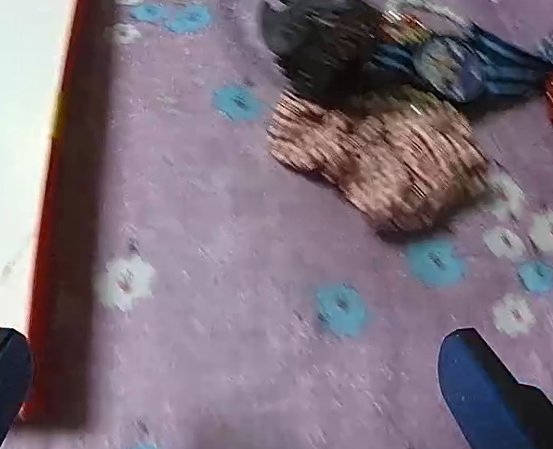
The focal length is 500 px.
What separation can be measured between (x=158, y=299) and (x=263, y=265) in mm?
44

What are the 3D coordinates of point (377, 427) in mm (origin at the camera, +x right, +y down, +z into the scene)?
(39, 77, 178)

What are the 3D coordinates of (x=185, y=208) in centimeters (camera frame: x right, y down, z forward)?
(-3.9, -0.7, 21.2)

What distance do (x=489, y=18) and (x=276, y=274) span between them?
0.22m

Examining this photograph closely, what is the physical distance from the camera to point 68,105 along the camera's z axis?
231 mm

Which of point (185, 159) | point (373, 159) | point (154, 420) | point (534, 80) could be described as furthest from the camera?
point (534, 80)

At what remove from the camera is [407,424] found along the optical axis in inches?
7.05

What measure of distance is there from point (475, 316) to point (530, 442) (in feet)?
0.44

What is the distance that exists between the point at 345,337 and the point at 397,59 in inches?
5.30

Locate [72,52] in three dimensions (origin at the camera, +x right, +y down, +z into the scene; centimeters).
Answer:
(-10.1, -8.5, 22.5)

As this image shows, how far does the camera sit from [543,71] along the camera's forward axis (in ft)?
0.81

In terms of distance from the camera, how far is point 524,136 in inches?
9.62

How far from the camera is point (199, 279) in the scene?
0.651ft

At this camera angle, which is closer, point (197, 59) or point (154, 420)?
point (154, 420)

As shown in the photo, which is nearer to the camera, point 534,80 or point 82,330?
point 82,330

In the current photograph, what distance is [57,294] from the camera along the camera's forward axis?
0.19 metres

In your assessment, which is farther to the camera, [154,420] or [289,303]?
[289,303]

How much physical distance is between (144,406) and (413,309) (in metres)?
0.11

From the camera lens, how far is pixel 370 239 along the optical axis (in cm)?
21.2

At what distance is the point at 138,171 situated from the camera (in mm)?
218

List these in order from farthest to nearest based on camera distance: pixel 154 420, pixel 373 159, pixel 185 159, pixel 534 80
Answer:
pixel 534 80
pixel 185 159
pixel 373 159
pixel 154 420

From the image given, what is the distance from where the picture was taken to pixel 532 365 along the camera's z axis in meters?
0.19

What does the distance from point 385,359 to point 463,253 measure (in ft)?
0.20
